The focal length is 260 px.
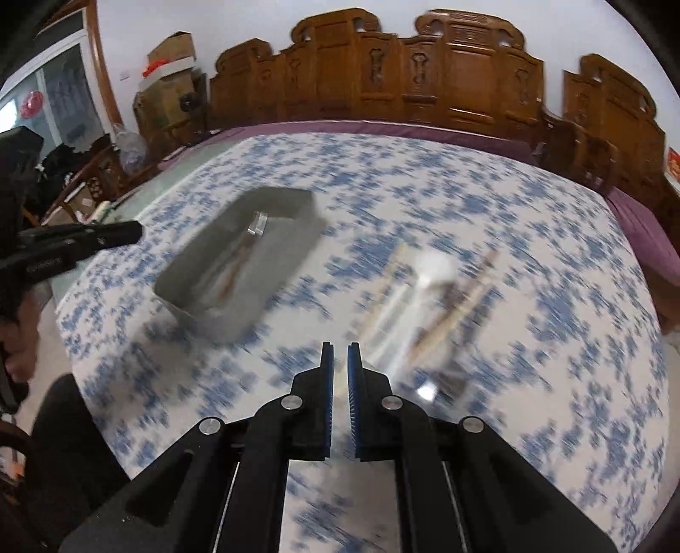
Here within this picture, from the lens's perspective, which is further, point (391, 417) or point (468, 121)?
point (468, 121)

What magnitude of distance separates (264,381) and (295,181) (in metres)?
0.37

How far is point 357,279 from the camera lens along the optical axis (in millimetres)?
279

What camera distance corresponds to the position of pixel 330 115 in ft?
3.87

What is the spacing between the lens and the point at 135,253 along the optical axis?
392mm

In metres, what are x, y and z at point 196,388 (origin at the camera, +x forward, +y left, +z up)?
(0.213, 0.137, -0.098)

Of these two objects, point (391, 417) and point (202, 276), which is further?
point (202, 276)

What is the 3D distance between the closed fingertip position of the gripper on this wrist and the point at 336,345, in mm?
104

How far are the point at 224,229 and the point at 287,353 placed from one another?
20.1 centimetres

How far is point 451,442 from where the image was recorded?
6.5 cm

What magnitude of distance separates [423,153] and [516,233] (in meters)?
0.30

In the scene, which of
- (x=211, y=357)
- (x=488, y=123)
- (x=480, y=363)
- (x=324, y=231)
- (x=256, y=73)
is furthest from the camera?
(x=256, y=73)

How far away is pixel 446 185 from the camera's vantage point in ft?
1.29

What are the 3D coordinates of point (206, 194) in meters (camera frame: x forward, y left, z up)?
(0.495, 0.288, 0.203)

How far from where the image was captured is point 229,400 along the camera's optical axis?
0.669 ft

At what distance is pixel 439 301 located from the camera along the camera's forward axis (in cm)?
24.7

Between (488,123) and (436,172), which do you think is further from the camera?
(488,123)

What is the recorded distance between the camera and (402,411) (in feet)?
0.24

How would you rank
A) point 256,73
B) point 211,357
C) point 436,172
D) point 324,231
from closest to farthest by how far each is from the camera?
point 211,357 → point 324,231 → point 436,172 → point 256,73

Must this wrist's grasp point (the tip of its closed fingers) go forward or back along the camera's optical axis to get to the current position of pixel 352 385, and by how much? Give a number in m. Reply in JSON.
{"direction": "back", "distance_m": 0.039}

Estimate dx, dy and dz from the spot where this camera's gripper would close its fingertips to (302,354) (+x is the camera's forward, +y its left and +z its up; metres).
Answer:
(0.099, 0.033, -0.024)

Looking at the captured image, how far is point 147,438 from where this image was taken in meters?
0.18

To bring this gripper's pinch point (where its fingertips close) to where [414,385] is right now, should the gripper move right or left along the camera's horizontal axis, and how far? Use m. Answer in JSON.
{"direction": "right", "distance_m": 0.061}

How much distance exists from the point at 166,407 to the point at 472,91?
4.573 ft

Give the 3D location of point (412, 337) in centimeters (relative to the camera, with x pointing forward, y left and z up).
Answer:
(22.6, -6.7, -4.5)

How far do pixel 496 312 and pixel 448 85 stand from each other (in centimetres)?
117.3

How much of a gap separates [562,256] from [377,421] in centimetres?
36.3
